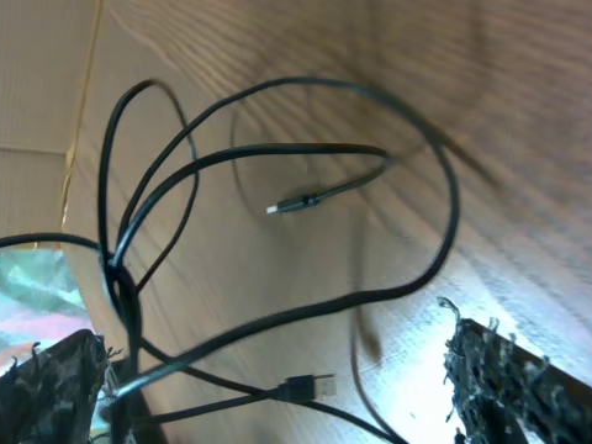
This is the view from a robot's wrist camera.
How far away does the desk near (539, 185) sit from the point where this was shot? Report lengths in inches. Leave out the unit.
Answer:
7.5
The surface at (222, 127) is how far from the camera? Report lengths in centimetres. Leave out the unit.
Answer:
36.5
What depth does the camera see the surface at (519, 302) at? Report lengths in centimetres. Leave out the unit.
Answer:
19.8
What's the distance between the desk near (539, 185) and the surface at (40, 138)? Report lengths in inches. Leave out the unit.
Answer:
28.6
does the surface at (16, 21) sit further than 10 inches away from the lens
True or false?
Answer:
True
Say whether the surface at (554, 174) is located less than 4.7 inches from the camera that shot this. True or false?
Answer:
False
